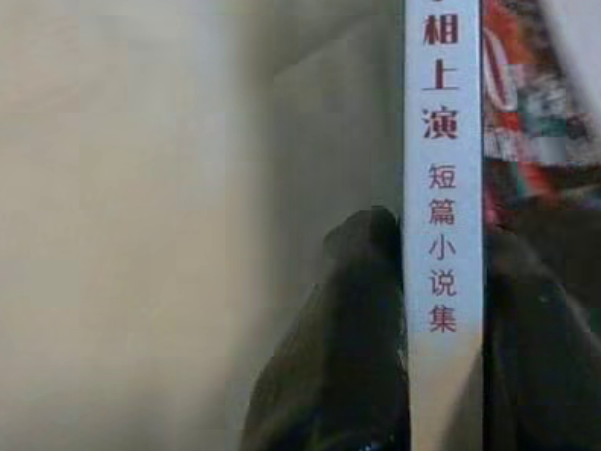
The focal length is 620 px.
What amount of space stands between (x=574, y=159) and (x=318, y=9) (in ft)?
0.303

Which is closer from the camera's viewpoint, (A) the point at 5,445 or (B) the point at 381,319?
(B) the point at 381,319

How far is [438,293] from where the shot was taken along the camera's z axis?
7.4 cm

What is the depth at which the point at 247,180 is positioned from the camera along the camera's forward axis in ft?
0.494

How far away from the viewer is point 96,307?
5.09 inches

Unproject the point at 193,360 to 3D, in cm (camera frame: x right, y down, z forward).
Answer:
(-2.1, 2.7, 12.8)

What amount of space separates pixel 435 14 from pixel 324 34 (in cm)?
10.7

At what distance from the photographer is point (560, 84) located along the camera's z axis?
0.668 ft

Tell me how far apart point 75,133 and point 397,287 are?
3.93 inches

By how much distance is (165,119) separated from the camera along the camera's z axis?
0.155 m

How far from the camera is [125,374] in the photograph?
0.408ft

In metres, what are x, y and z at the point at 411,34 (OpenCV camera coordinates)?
(0.014, -0.025, 0.078)

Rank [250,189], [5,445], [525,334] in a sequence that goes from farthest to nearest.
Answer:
[250,189] > [5,445] > [525,334]

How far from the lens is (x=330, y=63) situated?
175 mm

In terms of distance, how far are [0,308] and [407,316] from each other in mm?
85

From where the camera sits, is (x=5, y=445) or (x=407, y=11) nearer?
(x=407, y=11)

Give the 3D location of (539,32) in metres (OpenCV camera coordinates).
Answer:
(0.086, -0.070, 0.213)

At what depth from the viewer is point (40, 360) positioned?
0.122m

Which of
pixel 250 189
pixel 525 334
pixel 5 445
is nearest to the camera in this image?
pixel 525 334

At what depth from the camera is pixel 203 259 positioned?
0.139 metres

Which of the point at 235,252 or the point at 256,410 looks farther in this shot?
the point at 235,252

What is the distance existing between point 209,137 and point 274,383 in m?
0.097

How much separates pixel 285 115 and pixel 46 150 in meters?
0.056
